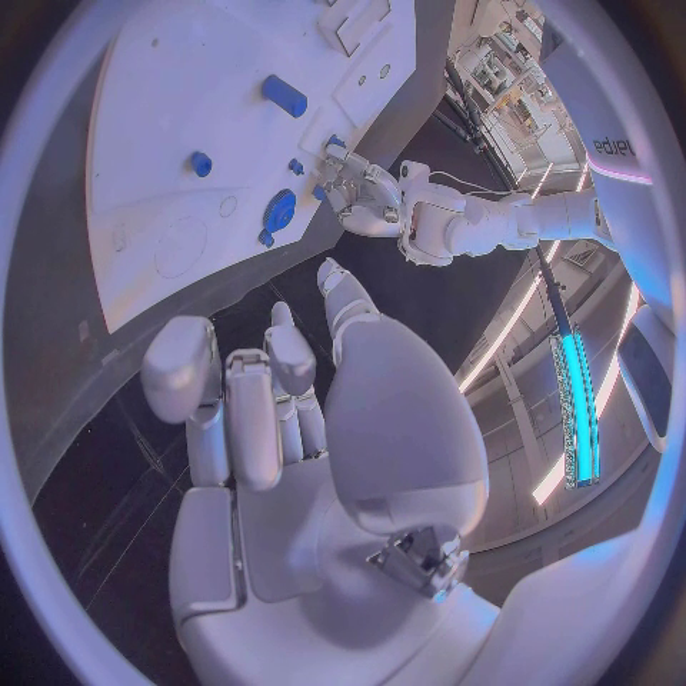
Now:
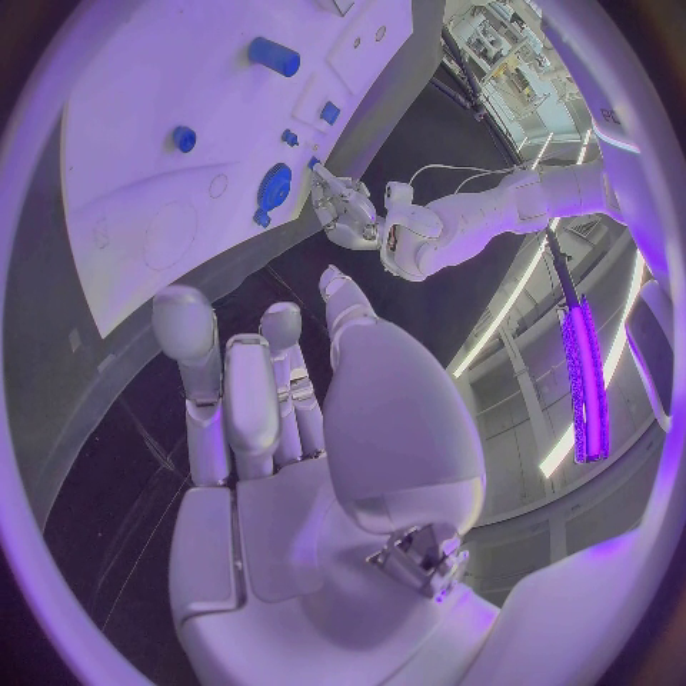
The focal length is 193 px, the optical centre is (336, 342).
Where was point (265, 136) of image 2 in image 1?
[272, 165]
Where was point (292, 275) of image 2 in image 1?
[292, 293]
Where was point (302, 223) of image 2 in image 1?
[303, 245]
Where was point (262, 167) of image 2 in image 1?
[269, 193]
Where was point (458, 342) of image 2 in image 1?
[453, 367]
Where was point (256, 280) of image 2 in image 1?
[257, 295]
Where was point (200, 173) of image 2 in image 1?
[213, 194]
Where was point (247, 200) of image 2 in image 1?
[254, 222]
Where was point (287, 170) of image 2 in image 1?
[292, 196]
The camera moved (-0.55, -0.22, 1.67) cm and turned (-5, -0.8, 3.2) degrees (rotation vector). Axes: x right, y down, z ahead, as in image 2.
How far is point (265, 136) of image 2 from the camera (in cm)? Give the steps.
Match in image 1: (272, 165)
Lens distortion: too large to triangulate
Estimated depth ≈ 15.3 cm
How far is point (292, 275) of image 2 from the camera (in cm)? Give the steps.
Match in image 1: (292, 293)
Lens distortion: too large to triangulate
Estimated depth ≈ 93.6 cm
